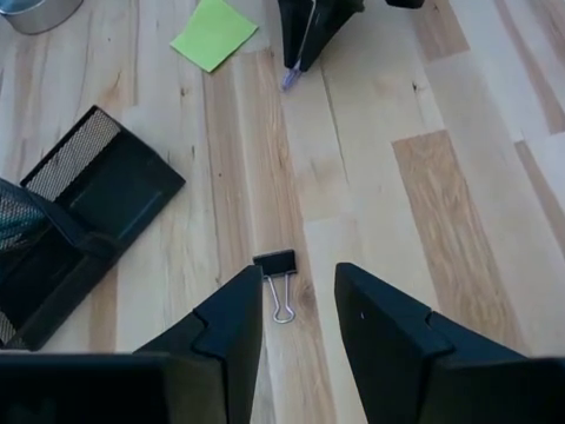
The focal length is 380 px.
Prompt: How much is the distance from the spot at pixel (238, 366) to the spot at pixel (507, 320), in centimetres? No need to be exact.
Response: 26

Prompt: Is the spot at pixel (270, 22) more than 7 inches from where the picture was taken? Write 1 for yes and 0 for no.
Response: 1

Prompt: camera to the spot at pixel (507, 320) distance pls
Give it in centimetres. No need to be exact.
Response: 27

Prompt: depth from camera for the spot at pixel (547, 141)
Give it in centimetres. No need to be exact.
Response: 31

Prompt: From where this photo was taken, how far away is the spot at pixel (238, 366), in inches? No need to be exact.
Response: 3

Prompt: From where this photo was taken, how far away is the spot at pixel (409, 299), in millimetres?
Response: 81

